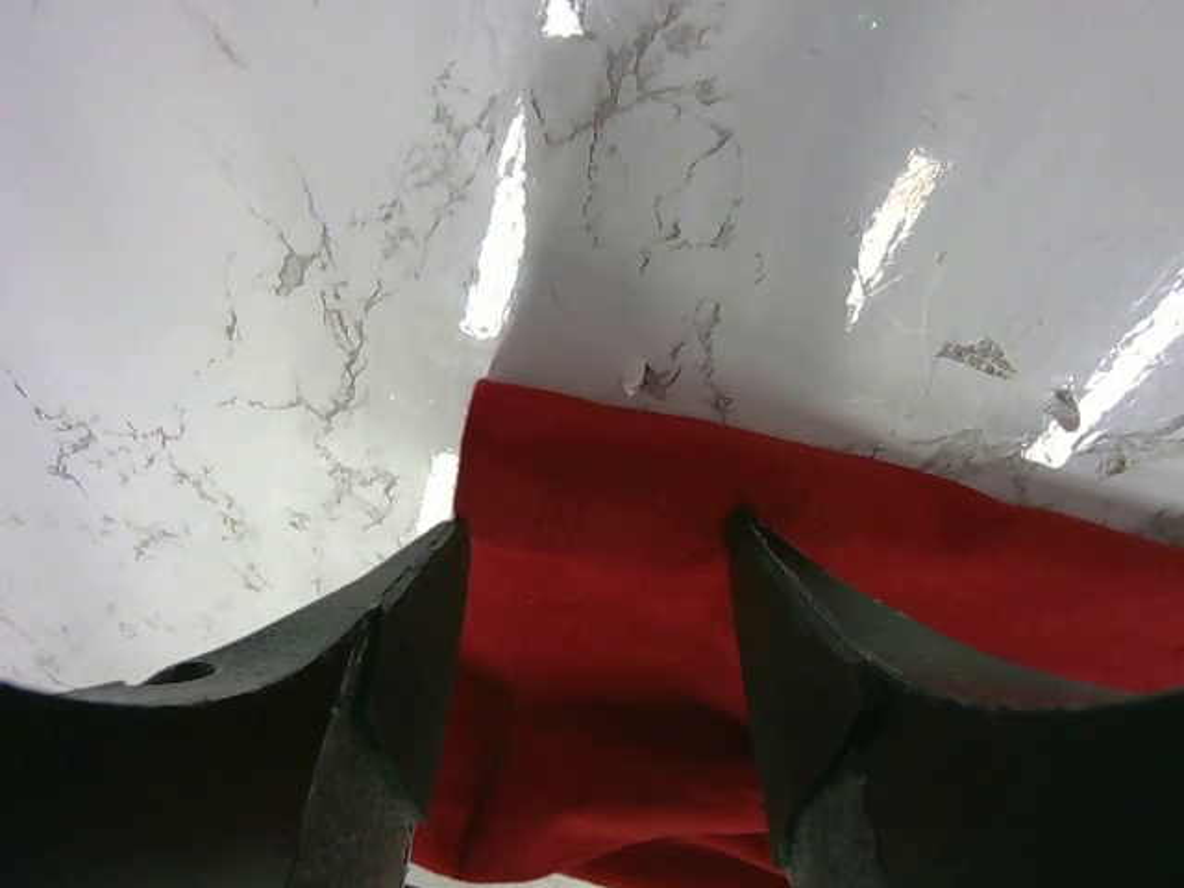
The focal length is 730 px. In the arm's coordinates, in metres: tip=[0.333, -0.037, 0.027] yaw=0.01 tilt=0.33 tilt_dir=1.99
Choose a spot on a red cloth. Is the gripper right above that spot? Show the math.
Red cloth: at (598, 766)
Going straight down, the gripper lands at: (596, 529)
Offset right in the image ≈ 0.001 m
Offset up in the image ≈ -0.064 m
Image right, in the arm's axes = (cos(yaw), sin(yaw)) = (cos(0.01), sin(0.01)) = (1.000, 0.010)
Image up, in the arm's axes = (-sin(yaw), cos(yaw)) = (-0.010, 1.000)
Move = offset right × image right + offset up × image up = 0.001 × (1.000, 0.010) + (-0.064) × (-0.010, 1.000) = (0.002, -0.064) m
New position = tip + move = (0.333, -0.037) + (0.002, -0.064) = (0.335, -0.101) m
Length of the move = √(0.002² + (-0.064)²) = 0.064 m
Lined up (within 0.02 m)? 0.064 ≥ 0.02, so no
